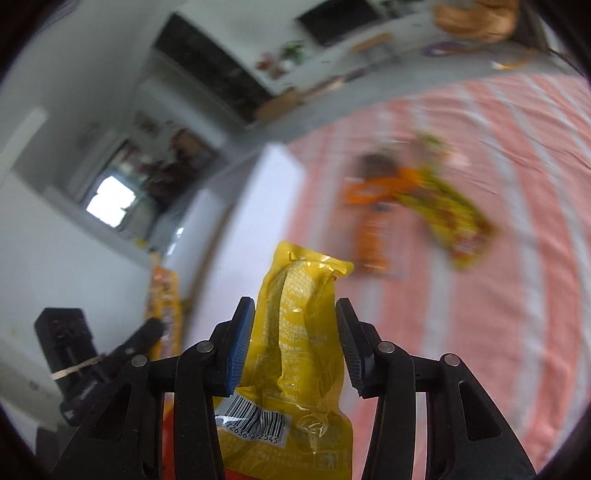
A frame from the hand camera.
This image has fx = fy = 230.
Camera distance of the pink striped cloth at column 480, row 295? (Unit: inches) Approximately 6.1 inches
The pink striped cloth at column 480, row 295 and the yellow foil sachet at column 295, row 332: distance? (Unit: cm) Approximately 17.8 centimetres
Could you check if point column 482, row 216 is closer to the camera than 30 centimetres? Yes
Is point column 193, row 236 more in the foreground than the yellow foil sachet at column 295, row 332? No
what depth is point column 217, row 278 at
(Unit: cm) Approximately 33.8 centimetres
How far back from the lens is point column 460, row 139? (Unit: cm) Approximately 23.9 centimetres
